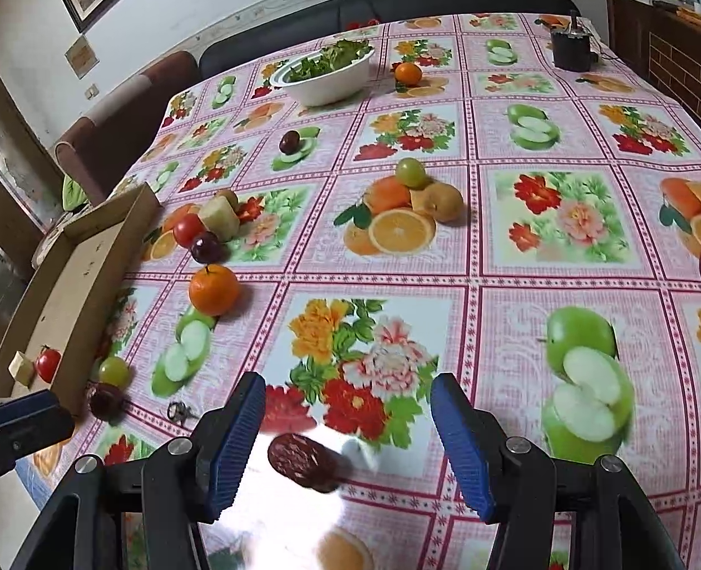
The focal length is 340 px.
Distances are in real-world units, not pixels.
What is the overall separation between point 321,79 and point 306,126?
0.208 ft

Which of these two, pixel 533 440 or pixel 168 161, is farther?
pixel 168 161

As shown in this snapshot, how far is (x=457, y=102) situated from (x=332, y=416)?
1.097 ft

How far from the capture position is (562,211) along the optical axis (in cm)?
19.8

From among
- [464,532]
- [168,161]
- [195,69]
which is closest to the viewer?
[464,532]

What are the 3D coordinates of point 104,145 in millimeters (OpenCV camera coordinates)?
(-1096, -633, 1149)

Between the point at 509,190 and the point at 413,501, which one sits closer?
the point at 413,501

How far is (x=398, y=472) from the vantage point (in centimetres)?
13.3

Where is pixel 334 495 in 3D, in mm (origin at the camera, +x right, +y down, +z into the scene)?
(-7, 94, 133)

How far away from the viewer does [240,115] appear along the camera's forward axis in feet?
1.664

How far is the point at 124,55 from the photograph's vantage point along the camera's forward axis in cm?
154.7

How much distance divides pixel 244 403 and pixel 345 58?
0.439m

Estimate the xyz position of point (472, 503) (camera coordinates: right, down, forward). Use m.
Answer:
(0.030, 0.053, 0.068)

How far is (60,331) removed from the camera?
0.930 ft

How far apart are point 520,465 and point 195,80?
7.220ft

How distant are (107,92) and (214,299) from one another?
108.60 inches

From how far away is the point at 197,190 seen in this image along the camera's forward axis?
38.1cm

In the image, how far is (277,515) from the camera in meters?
0.132

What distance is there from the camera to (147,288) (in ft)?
0.936

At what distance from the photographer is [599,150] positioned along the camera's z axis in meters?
0.219

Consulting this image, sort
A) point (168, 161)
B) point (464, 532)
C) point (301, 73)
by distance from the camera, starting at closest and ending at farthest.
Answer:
point (464, 532) → point (301, 73) → point (168, 161)

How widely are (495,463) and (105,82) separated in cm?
291.1

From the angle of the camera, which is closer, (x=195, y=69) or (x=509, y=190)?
(x=509, y=190)
